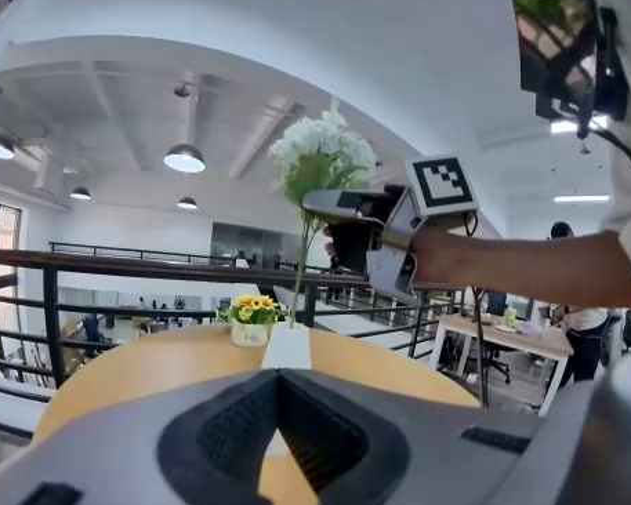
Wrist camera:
Q: Looking at this photo, what's the depth of pixel (347, 222), in meters?
A: It's about 0.27 meters away.
Q: Please compute the straight-line distance between pixel (131, 174) and pixel (107, 240). Give it in meters.
A: Somewhere around 1.82 meters.
Q: please estimate depth for pixel (147, 206)
Give it in meters.
A: It's 4.11 meters away.
Q: Which one is more in the foreground, pixel (441, 265) or pixel (278, 243)?
A: Pixel (441, 265) is the nearer one.
Q: Pixel (131, 174) — depth, in meters?
A: About 3.86 meters from the camera.
Q: From the camera, how far is pixel (107, 240), in meters?
A: It's roughly 3.57 meters from the lens.
Q: depth of pixel (254, 218)
Give it in meters.
A: Approximately 5.77 meters.
